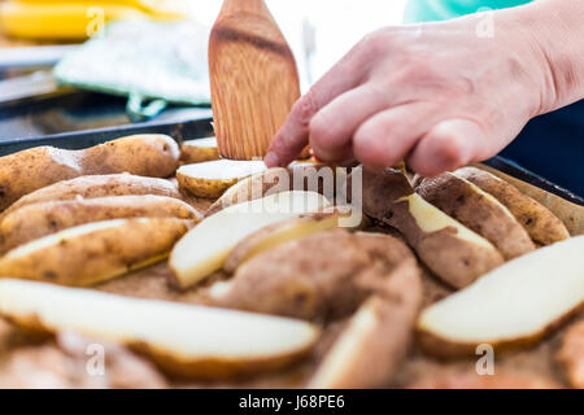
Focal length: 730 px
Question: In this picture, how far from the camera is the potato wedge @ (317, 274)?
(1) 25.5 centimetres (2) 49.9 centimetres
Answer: 1

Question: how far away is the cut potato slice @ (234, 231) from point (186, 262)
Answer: 2.6 centimetres

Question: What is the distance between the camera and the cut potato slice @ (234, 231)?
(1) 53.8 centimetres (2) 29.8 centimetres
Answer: 2

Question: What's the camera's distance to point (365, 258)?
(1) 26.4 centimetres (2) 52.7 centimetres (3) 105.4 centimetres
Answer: 1

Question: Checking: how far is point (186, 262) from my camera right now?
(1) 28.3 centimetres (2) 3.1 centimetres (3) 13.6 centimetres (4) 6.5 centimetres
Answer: 1

